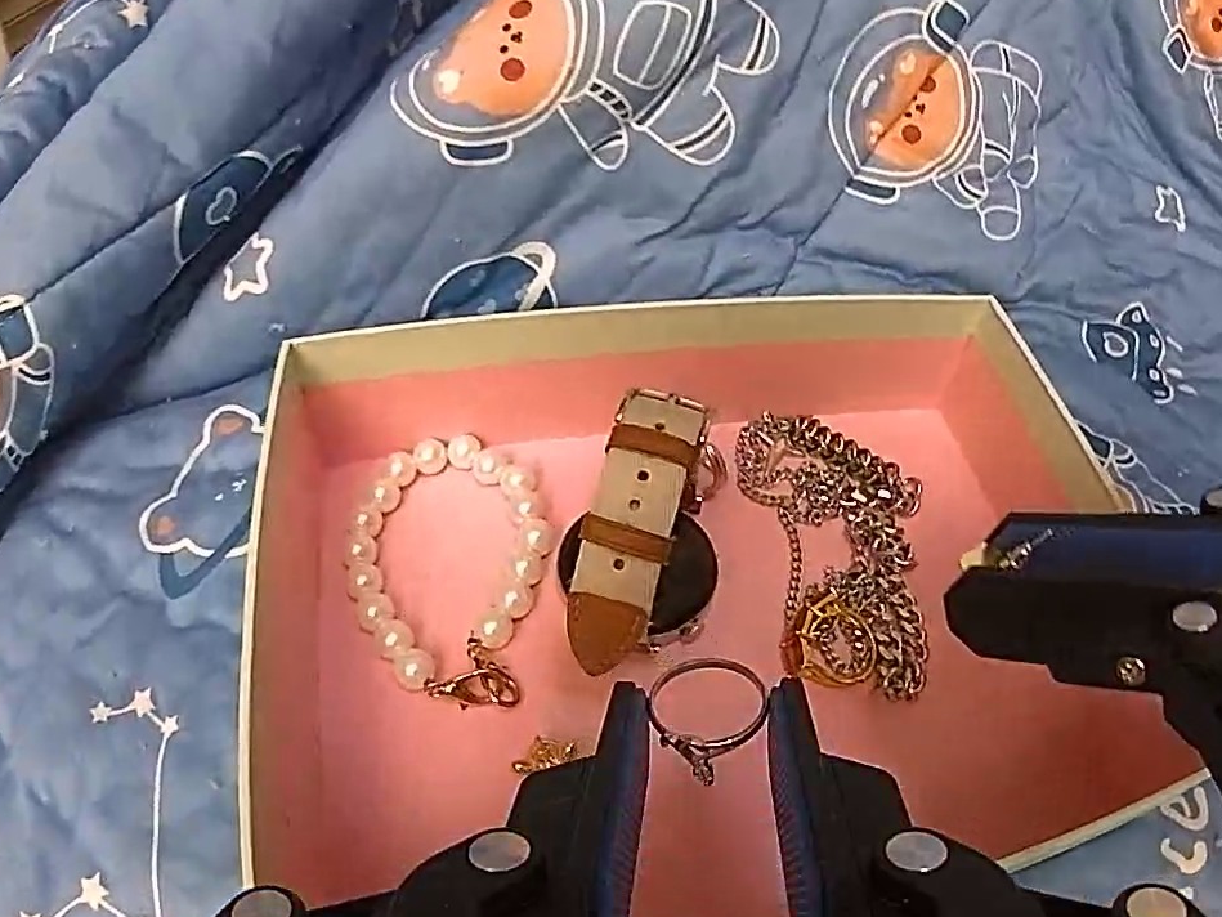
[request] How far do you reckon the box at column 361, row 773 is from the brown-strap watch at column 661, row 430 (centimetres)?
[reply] 10.2 centimetres
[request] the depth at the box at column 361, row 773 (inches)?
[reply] 6.2 inches
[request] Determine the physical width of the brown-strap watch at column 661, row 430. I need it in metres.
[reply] 0.017 metres
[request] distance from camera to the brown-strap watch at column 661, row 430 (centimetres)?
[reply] 15.7 centimetres
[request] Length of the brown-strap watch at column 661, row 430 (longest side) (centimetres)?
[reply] 5.9 centimetres
